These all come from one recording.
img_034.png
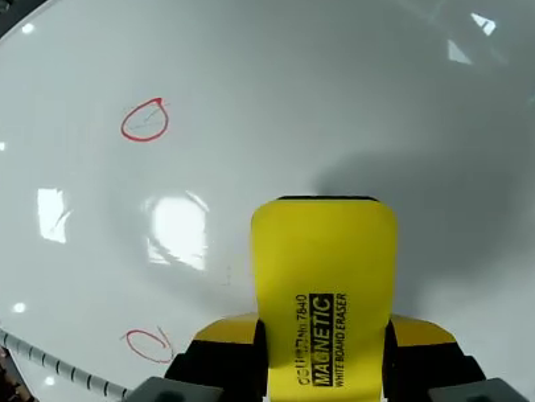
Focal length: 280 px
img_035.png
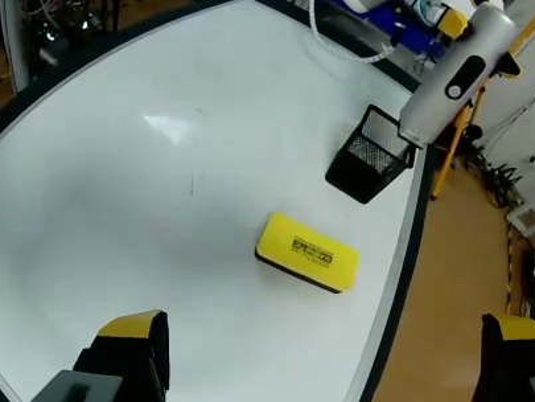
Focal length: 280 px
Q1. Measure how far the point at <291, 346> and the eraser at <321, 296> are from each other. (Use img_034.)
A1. 2.3 cm

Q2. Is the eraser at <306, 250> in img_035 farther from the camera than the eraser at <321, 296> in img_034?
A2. yep

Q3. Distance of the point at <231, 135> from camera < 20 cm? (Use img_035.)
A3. nope

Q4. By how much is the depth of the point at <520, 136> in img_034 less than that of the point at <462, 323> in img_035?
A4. 105.6 cm

